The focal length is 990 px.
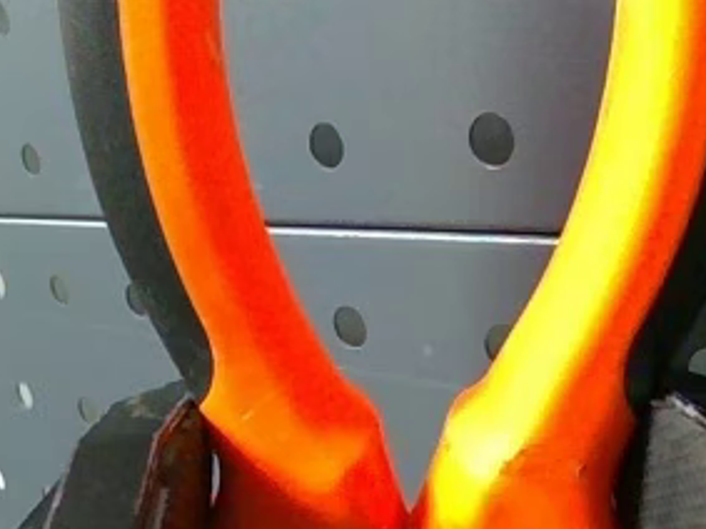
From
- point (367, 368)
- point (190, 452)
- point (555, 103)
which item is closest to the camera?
point (190, 452)

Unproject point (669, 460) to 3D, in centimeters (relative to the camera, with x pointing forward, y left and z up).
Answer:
(8.3, -2.7, -1.7)

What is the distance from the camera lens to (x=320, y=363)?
85 millimetres

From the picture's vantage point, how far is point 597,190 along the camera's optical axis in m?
0.08

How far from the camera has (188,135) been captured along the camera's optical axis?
7.3 centimetres

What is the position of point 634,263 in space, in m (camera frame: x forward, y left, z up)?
(0.078, -0.022, 0.000)

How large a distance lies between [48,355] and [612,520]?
133mm

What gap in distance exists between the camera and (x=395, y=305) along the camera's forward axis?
0.417 ft

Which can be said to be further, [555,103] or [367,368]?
[367,368]

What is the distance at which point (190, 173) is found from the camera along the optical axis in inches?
2.91

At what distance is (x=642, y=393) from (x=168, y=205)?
0.141ft

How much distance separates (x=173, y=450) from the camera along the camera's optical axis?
7.7 cm

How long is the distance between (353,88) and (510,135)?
0.02 metres

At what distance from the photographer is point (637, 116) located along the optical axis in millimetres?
75

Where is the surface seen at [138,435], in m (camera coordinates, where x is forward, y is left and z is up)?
(0.079, 0.017, -0.014)

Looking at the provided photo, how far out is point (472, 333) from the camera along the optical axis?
4.63 inches

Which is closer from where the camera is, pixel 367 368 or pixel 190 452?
pixel 190 452

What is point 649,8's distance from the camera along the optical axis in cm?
7.3

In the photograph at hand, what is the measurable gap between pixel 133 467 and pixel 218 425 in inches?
0.41

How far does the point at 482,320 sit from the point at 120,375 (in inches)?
3.33

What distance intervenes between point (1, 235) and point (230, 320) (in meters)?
0.13

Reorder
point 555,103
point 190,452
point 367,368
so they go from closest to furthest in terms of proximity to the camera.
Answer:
point 190,452
point 555,103
point 367,368
